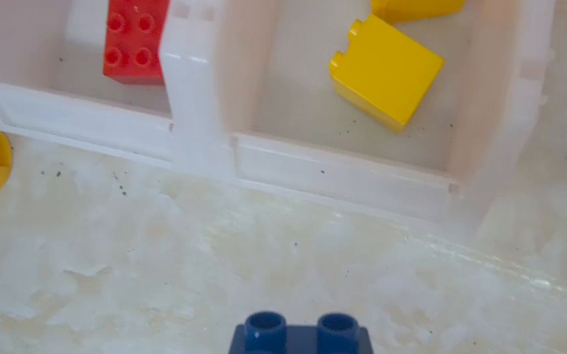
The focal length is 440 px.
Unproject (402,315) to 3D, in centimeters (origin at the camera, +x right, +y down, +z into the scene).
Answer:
(5.9, 6.3, 21.9)

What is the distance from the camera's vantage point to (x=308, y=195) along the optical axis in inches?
7.65

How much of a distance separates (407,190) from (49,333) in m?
0.207

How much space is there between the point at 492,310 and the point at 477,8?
138mm

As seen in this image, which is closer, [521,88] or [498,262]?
[521,88]

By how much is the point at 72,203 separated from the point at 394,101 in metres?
0.183

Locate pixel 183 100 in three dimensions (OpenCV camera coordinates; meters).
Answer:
(-0.039, -0.028, 0.172)

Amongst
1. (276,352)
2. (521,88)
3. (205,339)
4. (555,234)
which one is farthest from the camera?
(205,339)

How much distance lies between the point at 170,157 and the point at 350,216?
92mm

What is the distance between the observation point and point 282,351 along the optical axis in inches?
3.71

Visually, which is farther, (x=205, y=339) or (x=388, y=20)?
(x=205, y=339)

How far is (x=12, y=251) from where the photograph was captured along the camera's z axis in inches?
10.10

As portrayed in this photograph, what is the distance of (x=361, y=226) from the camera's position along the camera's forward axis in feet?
0.734

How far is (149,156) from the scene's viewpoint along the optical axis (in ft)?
0.681

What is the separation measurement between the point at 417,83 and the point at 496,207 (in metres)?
0.073

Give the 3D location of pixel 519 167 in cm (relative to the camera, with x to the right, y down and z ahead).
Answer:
(11.5, -0.5, 21.1)

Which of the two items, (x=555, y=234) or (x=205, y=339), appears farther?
(x=205, y=339)

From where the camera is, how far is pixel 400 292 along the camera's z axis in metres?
0.220

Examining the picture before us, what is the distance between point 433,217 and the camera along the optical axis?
184mm

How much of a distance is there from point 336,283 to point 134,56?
14.6 centimetres

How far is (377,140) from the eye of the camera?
0.221m

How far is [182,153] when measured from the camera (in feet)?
0.650

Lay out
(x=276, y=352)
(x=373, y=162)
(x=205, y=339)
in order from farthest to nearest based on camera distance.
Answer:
(x=205, y=339) → (x=373, y=162) → (x=276, y=352)
